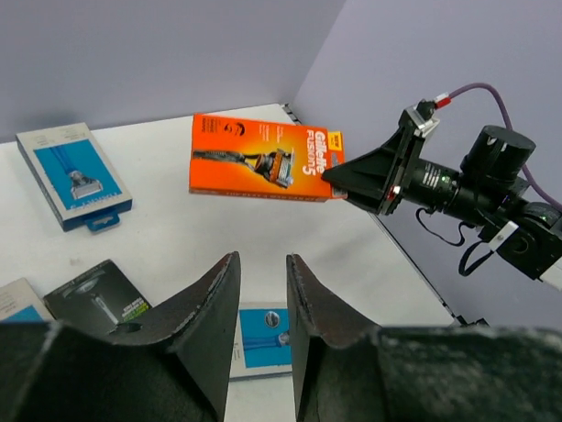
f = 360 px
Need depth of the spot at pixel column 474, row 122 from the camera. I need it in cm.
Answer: It's roughly 71.2 cm from the lens.
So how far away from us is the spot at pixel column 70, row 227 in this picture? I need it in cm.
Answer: I'd estimate 56.3 cm.
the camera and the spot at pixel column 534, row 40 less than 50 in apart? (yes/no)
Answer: yes
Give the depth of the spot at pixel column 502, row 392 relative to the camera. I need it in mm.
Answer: Around 30 mm.
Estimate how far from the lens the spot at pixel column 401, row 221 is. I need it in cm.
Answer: 89.9 cm from the camera.
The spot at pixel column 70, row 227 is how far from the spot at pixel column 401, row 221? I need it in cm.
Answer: Best guess: 71.6 cm.
